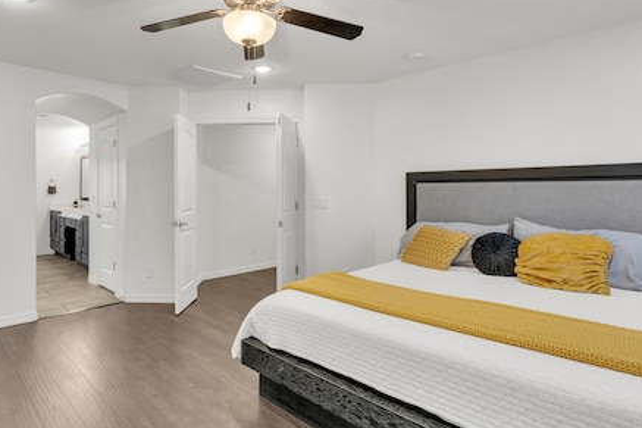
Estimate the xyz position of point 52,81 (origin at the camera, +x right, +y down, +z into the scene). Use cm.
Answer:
(-267, -131, 349)

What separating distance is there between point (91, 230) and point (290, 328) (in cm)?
392

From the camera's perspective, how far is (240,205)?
579cm

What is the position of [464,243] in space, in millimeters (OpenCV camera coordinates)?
(1113, 220, 3286)

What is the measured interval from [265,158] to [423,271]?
11.5 ft

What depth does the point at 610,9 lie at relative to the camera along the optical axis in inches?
109

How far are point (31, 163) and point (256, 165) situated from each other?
3054mm

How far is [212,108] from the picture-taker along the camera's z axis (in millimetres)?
4438

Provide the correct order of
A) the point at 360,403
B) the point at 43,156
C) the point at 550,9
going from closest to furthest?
the point at 360,403
the point at 550,9
the point at 43,156

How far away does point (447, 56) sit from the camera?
11.8 ft

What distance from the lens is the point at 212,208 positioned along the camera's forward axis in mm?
5420

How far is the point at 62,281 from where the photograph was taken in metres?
4.91

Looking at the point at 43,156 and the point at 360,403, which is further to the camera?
the point at 43,156

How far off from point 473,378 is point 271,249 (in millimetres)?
4906

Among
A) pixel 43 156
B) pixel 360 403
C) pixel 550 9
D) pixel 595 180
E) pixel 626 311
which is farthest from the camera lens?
pixel 43 156

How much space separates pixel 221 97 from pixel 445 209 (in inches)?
108

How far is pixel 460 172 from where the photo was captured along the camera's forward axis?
383 centimetres

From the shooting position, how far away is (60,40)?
273 cm

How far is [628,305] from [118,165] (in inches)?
179

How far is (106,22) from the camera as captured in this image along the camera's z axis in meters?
2.48

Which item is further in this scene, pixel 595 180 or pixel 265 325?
pixel 595 180

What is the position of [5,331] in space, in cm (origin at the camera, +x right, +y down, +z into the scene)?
(-280, 104, 319)
